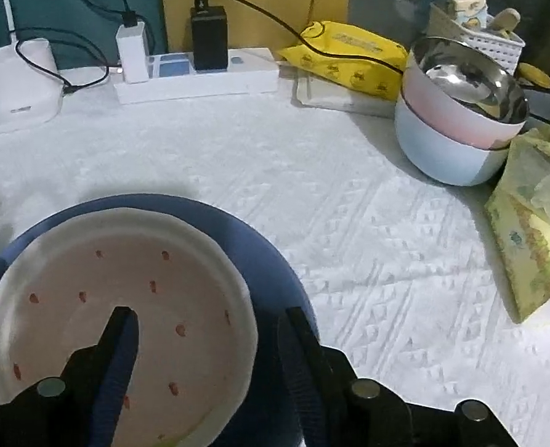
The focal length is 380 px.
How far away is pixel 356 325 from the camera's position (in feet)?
0.797

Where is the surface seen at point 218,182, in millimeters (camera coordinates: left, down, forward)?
(47, -35, 316)

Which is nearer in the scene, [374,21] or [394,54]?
[394,54]

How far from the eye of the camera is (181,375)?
0.164 metres

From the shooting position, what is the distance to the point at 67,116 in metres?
0.365

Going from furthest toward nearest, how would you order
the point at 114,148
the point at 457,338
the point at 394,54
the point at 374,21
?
the point at 374,21, the point at 394,54, the point at 114,148, the point at 457,338

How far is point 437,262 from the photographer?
279mm

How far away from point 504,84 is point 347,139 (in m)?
0.169

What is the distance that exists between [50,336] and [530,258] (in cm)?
31.5

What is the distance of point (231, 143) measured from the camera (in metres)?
0.350

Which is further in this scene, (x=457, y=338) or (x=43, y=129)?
(x=43, y=129)

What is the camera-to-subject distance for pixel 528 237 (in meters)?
0.244

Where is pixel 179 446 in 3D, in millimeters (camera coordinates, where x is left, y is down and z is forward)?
(30, 79, 114)

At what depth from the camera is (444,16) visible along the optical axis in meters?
0.356

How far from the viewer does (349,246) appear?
28.5 cm

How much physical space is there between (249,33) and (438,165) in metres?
0.272

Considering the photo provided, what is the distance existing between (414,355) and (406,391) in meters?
0.025
